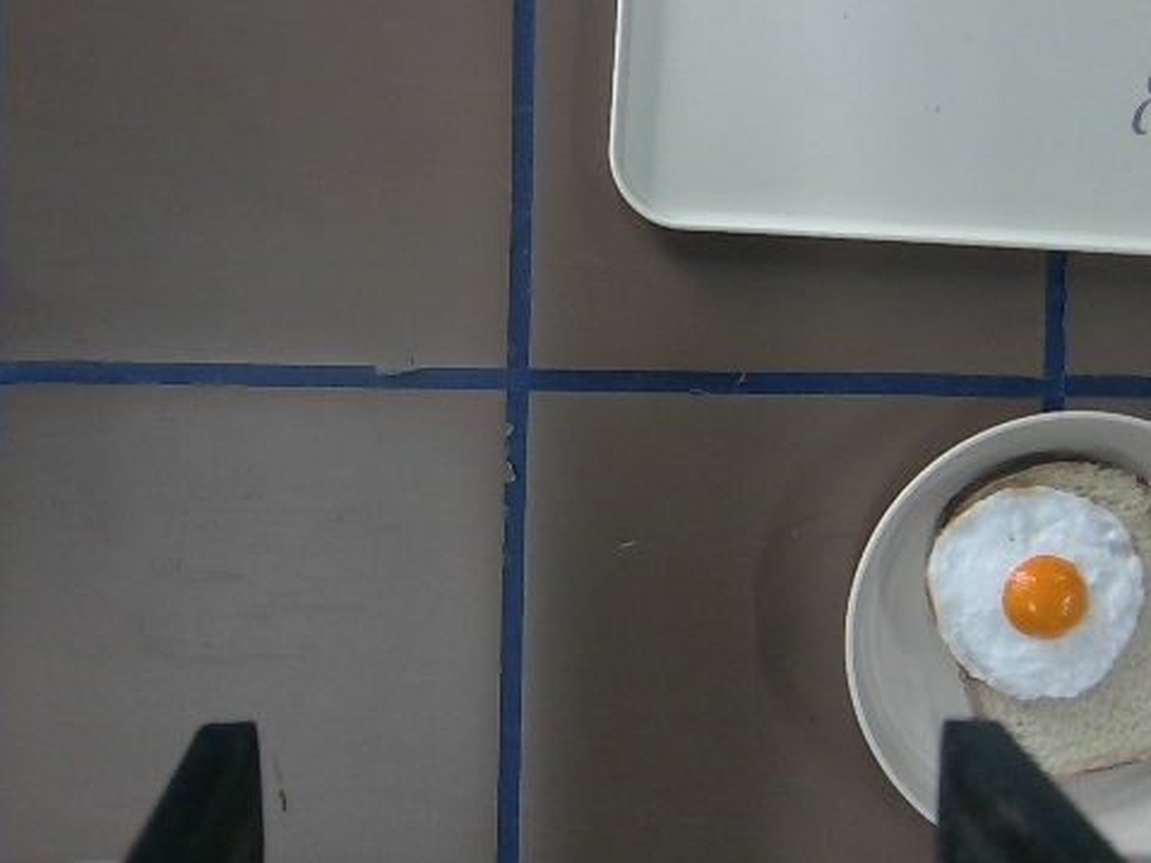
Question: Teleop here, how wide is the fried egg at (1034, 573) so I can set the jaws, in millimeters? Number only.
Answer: 90

